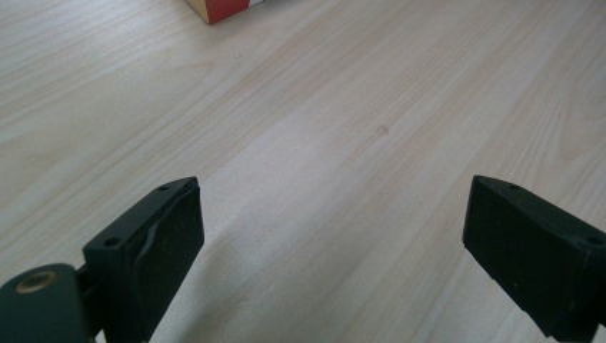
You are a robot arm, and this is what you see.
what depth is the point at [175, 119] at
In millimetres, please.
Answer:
The depth of the point at [175, 119] is 143 mm.
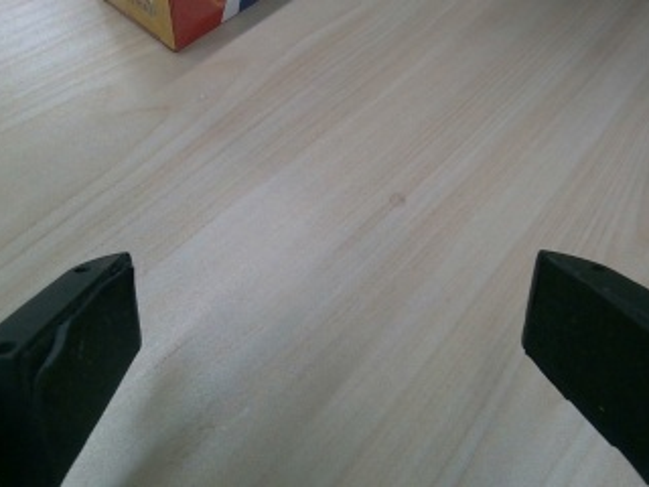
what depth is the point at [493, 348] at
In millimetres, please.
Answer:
The depth of the point at [493, 348] is 149 mm.
